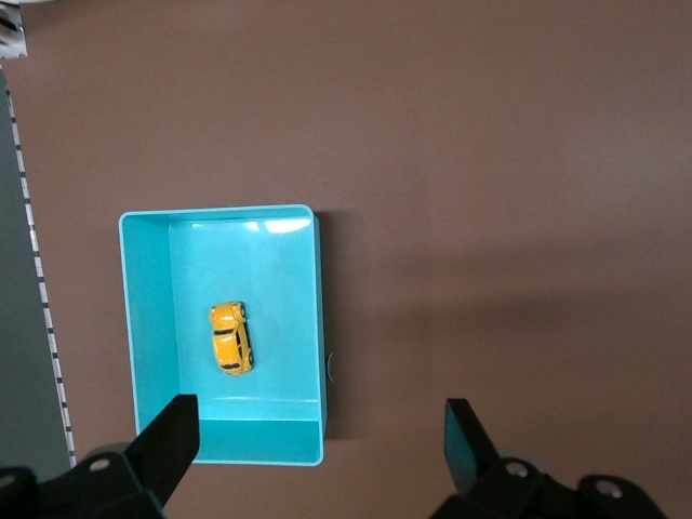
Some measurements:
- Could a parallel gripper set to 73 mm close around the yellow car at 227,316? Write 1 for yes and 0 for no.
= 1
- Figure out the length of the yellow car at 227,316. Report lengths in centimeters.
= 10.2
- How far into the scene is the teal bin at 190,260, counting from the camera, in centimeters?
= 61.1
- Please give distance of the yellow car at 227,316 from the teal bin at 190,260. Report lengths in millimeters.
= 103
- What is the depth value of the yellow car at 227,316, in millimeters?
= 585
